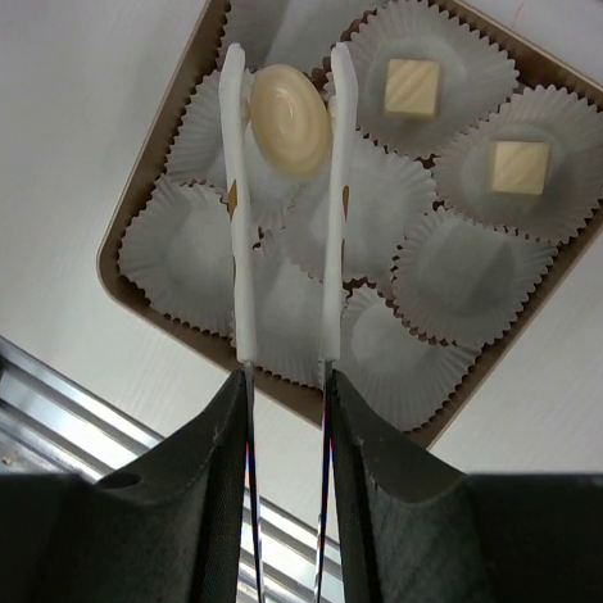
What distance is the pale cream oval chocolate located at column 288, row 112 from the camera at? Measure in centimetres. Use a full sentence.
The pale cream oval chocolate located at column 288, row 112 sits 15.0 cm from the camera.
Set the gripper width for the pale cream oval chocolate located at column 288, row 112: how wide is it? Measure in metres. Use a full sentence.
The pale cream oval chocolate located at column 288, row 112 is approximately 0.023 m in width.
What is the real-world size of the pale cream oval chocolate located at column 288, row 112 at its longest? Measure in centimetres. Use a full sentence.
The longest visible dimension of the pale cream oval chocolate located at column 288, row 112 is 3.4 cm.
